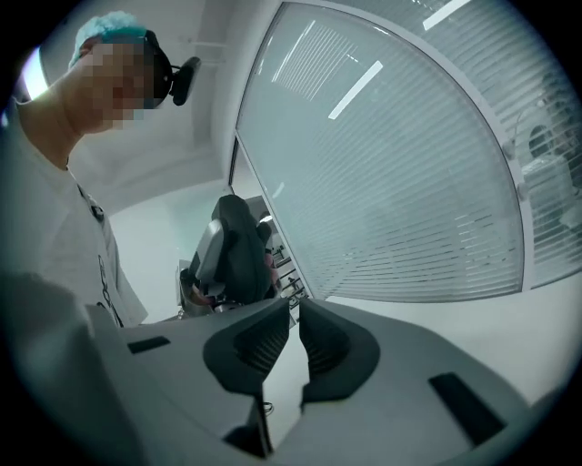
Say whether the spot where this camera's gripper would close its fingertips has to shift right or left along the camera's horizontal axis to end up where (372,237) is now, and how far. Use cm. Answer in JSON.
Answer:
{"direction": "right", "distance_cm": 31.0}

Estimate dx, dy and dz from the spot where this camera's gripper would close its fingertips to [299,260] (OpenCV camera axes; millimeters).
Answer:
(58, 163, 857)

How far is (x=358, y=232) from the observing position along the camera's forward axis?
0.521 metres

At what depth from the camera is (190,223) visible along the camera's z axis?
154.9cm

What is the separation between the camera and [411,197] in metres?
0.326

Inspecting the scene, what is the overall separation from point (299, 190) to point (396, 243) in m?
0.518

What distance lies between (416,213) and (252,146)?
1.108 m

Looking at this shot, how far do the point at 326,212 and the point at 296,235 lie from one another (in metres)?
0.314

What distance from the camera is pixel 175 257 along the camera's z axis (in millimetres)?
1363

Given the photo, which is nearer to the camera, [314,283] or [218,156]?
[314,283]

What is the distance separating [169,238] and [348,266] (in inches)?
77.89

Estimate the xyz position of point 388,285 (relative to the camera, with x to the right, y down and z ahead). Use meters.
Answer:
(0.397, 0.226, 0.476)

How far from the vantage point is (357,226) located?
1.692ft

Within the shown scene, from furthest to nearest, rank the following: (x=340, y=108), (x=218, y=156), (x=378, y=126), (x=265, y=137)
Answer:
1. (x=218, y=156)
2. (x=265, y=137)
3. (x=340, y=108)
4. (x=378, y=126)

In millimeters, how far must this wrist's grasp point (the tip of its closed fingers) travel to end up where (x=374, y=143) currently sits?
490

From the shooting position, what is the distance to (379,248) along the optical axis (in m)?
0.466

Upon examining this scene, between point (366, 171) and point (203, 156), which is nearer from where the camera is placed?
point (366, 171)

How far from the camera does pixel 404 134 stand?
0.901 feet

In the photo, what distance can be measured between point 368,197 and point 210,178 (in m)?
2.188

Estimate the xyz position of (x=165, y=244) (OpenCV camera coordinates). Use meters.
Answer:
(-1.581, 0.173, 1.350)

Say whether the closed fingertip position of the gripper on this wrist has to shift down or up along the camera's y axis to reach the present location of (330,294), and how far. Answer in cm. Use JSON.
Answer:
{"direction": "down", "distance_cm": 35.8}

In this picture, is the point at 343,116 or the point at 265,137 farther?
the point at 265,137

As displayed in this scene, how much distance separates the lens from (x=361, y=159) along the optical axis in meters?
0.411

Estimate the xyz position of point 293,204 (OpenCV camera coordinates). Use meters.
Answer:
(0.004, -0.155, 0.803)

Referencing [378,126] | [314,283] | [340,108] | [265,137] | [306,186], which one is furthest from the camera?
[314,283]

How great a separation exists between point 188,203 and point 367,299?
2199mm

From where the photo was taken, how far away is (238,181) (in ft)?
6.225
